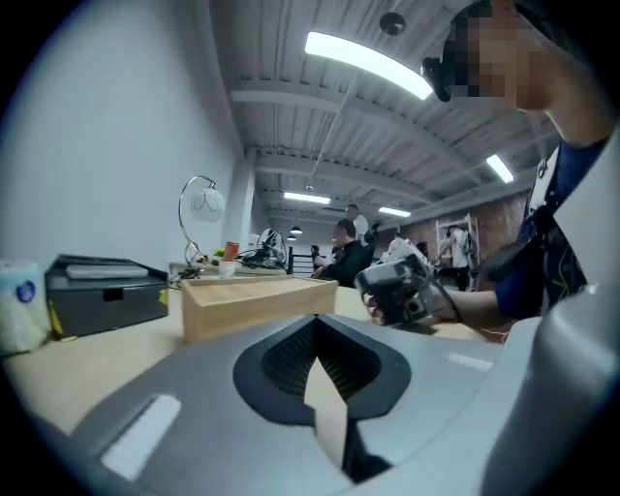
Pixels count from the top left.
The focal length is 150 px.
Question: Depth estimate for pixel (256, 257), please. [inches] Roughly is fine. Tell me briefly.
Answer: Its depth is about 54in.

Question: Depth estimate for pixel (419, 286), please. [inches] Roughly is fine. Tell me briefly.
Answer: Its depth is about 9in.

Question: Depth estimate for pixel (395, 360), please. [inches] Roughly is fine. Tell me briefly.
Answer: Its depth is about 2in.

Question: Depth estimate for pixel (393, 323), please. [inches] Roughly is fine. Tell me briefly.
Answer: Its depth is about 9in.

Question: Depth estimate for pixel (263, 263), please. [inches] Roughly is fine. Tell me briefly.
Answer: Its depth is about 54in.

